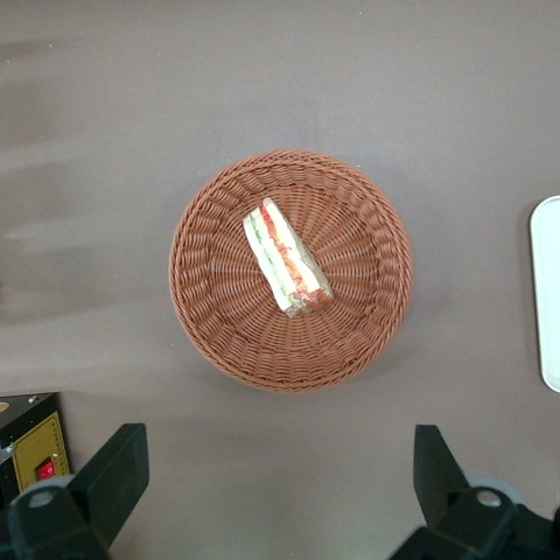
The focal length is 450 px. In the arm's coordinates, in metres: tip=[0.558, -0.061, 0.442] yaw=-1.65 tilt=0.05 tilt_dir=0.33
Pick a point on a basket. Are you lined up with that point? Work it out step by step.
Basket: at (350, 226)
Spot straight below the gripper: (311, 299)
Gap right in the picture ~ 0.048 m
Gap up in the picture ~ 0.076 m
Picture right, in the arm's axes = (cos(yaw), sin(yaw)) = (cos(-1.65), sin(-1.65)) = (-0.079, -0.997)
Picture up, in the arm's axes = (-sin(yaw), cos(yaw)) = (0.997, -0.079)
Move = gap right * picture right + gap up * picture up = 0.048 * (-0.079, -0.997) + 0.076 * (0.997, -0.079) = (0.072, -0.054) m
Goal = tip + move = (0.558, -0.061) + (0.072, -0.054) = (0.630, -0.115) m
Distance to move = sqrt(0.072**2 + (-0.054)**2) = 0.090 m
Lined up (within 0.02 m)? 0.090 >= 0.02, so no
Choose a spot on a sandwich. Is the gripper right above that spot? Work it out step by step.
Sandwich: at (298, 282)
Spot straight below the gripper: (311, 299)
Gap right in the picture ~ -0.013 m
Gap up in the picture ~ 0.018 m
Picture right, in the arm's axes = (cos(yaw), sin(yaw)) = (cos(-1.65), sin(-1.65)) = (-0.079, -0.997)
Picture up, in the arm's axes = (-sin(yaw), cos(yaw)) = (0.997, -0.079)
Move = gap right * picture right + gap up * picture up = -0.013 * (-0.079, -0.997) + 0.018 * (0.997, -0.079) = (0.019, 0.012) m
Goal = tip + move = (0.558, -0.061) + (0.019, 0.012) = (0.577, -0.049) m
Distance to move = sqrt(0.019**2 + 0.012**2) = 0.022 m
Lined up (within 0.02 m)? 0.022 >= 0.02, so no
